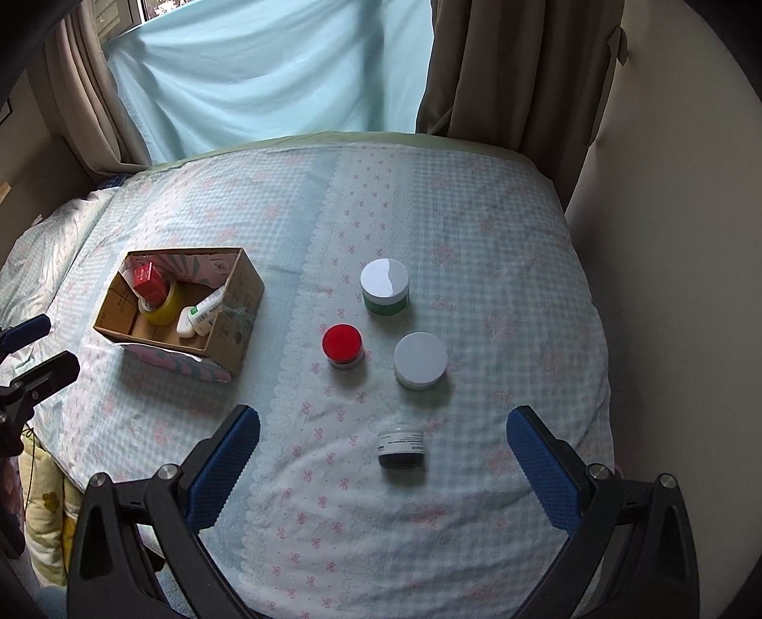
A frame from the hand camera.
1. From the camera, how far is the light blue checked cover at (476, 238)?
[a] 49.0 cm
[b] 227.7 cm
[c] 136.4 cm
[d] 81.7 cm
a
2. How wide is the red-lidded jar at (342, 345) from the gripper's point of view?
[a] 8.4 cm
[b] 5.3 cm
b
3. Please estimate how far the red-lidded jar at (342, 345) lies from the white-lidded jar at (421, 360).
[a] 10.4 cm
[b] 15.1 cm
a
4. how far away is the white-lidded jar at (421, 360) from the camera in this shot
[a] 23.6 cm
[b] 36.4 cm
[c] 56.3 cm
b
5. Depth comparison between the small dark jar at (401, 447) and the white lid at (384, 287): which is farther?
[a] the small dark jar
[b] the white lid
b
6. What's the spatial distance between the cardboard box at (237, 305) and the small dark jar at (401, 447)?
[a] 60.6 cm
[b] 29.5 cm
[c] 124.4 cm
b
